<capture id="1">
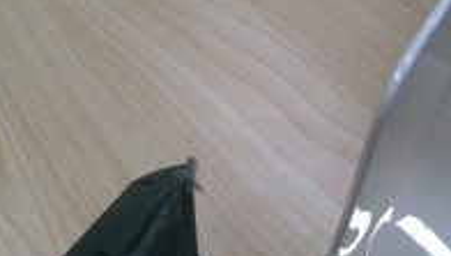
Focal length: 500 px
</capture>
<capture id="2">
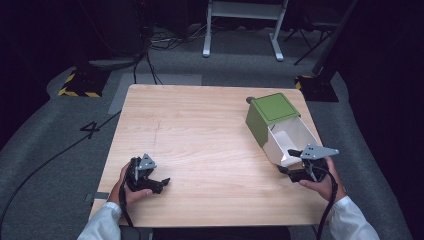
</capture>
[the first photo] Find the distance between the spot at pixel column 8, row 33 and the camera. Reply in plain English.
Around 25.8 cm.

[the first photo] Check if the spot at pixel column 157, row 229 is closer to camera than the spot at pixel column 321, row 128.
Yes

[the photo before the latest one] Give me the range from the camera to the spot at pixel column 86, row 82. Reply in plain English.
Roughly 23.8 cm.

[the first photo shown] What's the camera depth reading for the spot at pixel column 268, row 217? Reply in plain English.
Its depth is about 19.3 cm.

